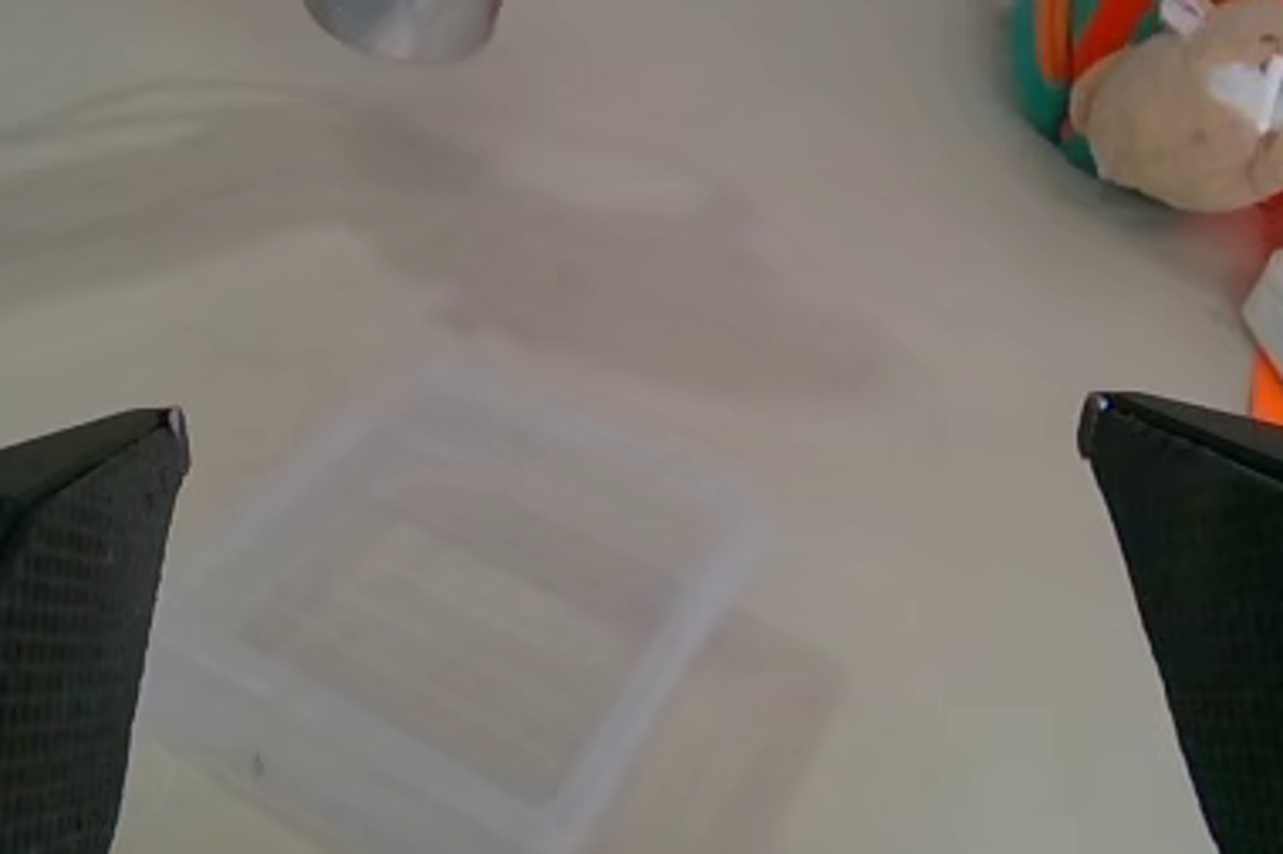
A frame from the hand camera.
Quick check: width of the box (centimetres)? Best guess: 10.9 centimeters.
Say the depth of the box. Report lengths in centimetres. It's 29.9 centimeters away.
